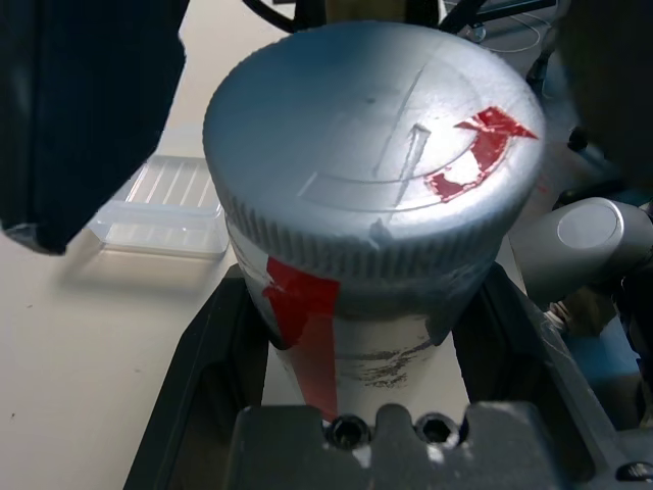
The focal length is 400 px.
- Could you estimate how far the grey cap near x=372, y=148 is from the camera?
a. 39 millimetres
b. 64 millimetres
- b. 64 millimetres
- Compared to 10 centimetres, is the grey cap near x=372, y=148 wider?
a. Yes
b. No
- b. No
